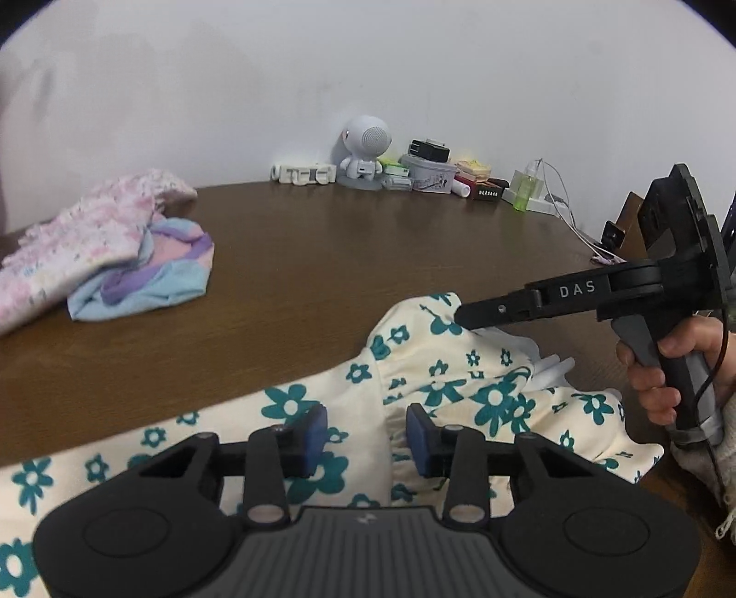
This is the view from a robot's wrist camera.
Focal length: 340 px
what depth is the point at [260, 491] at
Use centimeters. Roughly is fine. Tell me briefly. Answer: The depth of the point at [260, 491] is 7 centimeters.
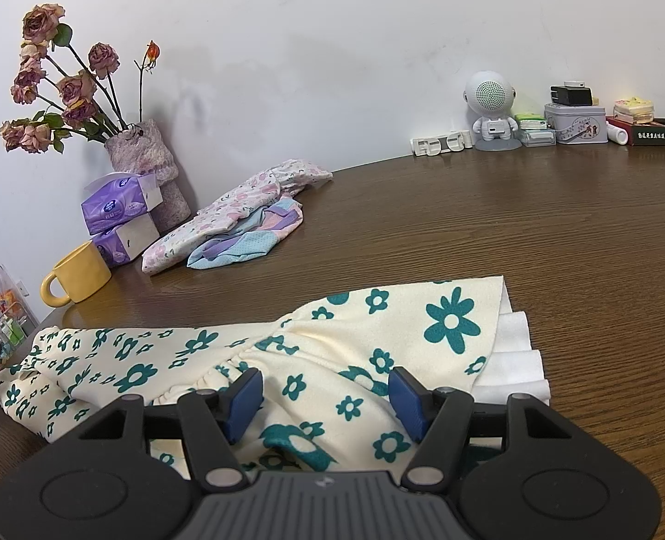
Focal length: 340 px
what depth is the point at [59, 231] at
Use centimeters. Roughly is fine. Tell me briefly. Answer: The depth of the point at [59, 231] is 92 centimeters.
